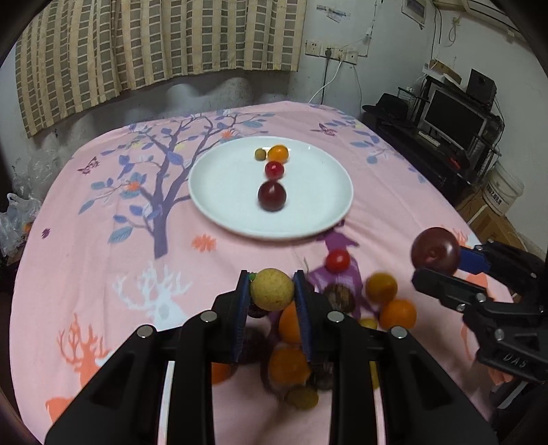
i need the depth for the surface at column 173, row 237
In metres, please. 0.262 meters
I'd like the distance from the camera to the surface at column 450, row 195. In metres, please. 0.726 meters
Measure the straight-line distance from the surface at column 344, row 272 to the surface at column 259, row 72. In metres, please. 1.008 meters
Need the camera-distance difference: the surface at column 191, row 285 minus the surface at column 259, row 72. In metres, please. -0.612 meters
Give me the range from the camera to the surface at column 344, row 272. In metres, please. 0.251 meters
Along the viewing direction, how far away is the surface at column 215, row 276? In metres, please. 0.233 meters
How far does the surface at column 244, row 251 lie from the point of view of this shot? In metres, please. 0.261 meters
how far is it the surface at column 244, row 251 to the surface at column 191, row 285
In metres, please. 0.078 meters
